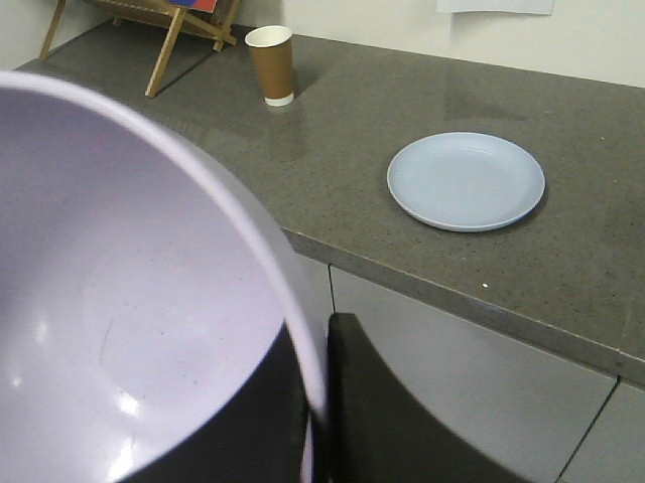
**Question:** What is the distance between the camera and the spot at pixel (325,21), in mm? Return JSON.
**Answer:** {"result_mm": 1191}

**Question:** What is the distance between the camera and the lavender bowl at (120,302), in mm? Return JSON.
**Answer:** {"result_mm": 161}

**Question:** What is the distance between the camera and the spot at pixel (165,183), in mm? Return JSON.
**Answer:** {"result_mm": 135}

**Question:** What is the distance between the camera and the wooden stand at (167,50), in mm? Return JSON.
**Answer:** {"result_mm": 1076}

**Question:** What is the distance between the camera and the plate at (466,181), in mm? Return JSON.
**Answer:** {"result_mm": 763}

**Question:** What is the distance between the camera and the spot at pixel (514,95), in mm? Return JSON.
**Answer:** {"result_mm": 938}

